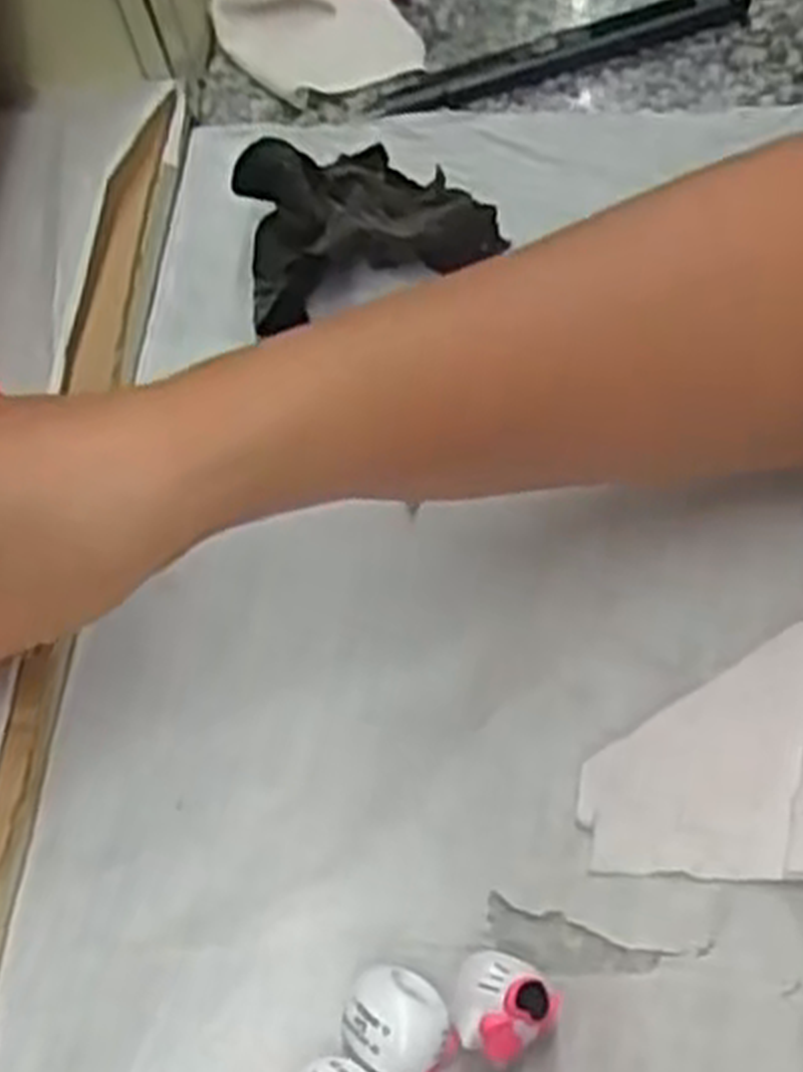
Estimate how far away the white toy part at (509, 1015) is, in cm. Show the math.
Edges: (499, 951), (499, 1067)
True size: about 2.5 cm
Size in pixels = 1067 - 951 = 116 px
Focal length: about 1260 px
Distance = focal length * true size / size in pixels = 1260 * 2.5 / 116 = 27.2 cm
